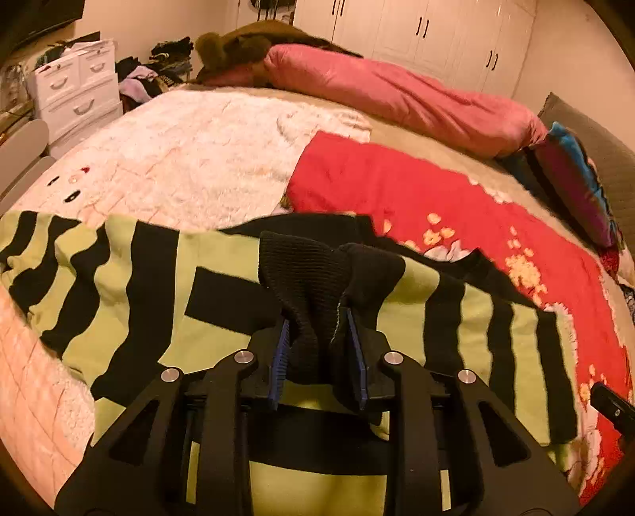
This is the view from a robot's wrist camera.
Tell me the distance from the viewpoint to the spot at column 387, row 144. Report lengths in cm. 46.4 cm
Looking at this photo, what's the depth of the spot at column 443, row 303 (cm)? 16.9 cm
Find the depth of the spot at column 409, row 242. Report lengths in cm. 25.2 cm
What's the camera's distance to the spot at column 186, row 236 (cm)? 19.6 cm
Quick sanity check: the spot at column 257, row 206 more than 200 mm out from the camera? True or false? true
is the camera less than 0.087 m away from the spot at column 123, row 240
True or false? false
